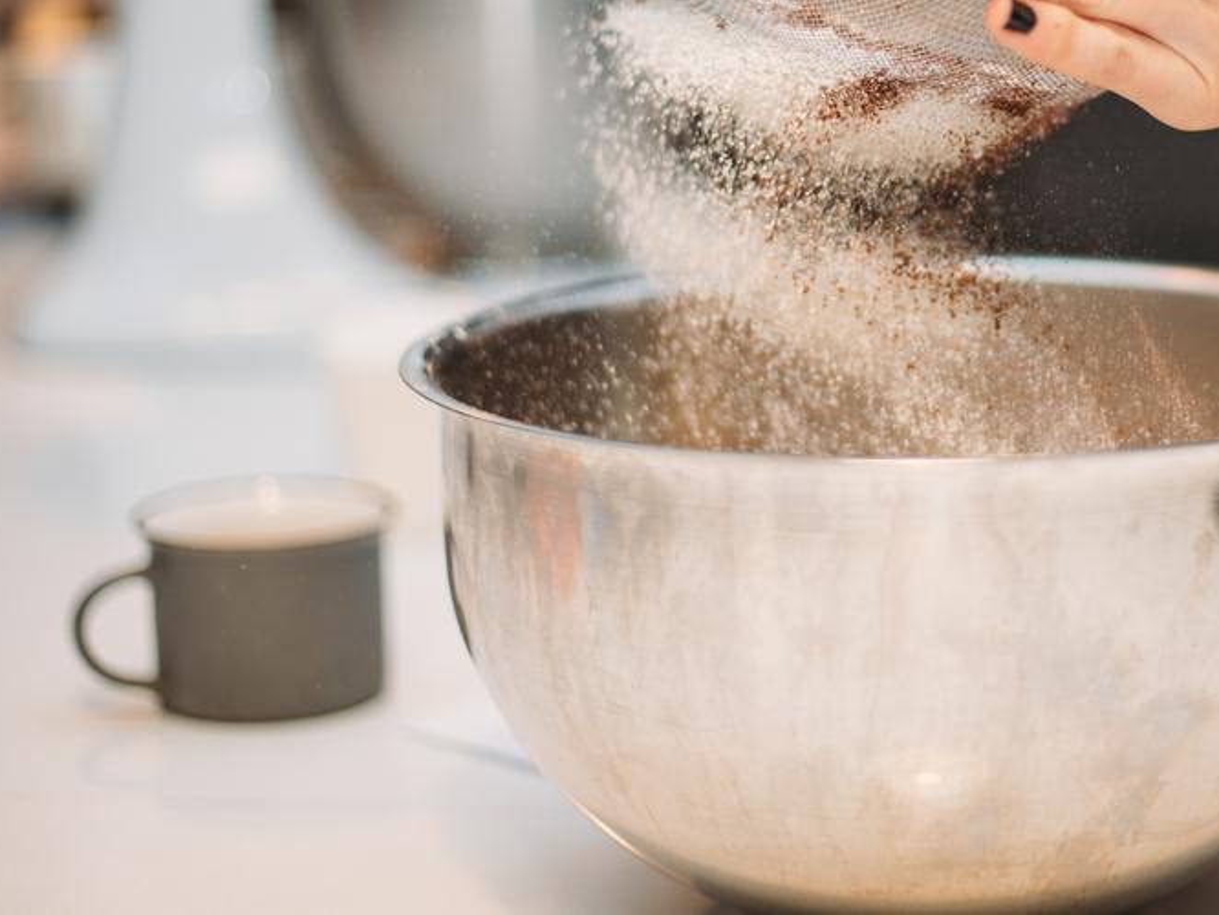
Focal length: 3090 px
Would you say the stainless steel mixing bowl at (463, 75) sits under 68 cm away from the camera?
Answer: no
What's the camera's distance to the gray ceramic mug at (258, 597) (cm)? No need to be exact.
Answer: It's about 95 cm away.
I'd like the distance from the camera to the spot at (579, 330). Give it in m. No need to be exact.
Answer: Close to 0.89 m.
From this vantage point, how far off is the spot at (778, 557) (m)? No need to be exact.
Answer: Its depth is about 0.72 m.
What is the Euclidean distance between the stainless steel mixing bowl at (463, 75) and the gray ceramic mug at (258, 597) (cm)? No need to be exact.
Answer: Around 56 cm.
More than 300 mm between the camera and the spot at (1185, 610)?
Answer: yes
